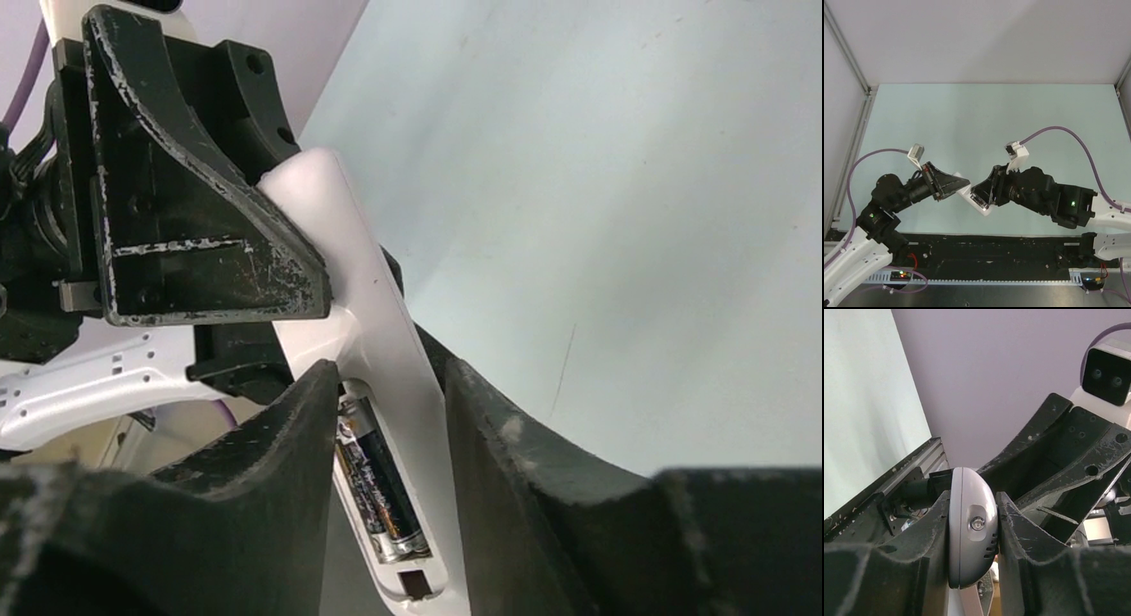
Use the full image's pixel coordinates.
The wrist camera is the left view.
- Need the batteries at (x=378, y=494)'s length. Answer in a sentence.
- From one end to the other, the batteries at (x=378, y=494) is roughly 4.7 centimetres.
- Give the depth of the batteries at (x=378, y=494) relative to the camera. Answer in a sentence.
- The range from the camera to the batteries at (x=378, y=494) is 15.2 centimetres.
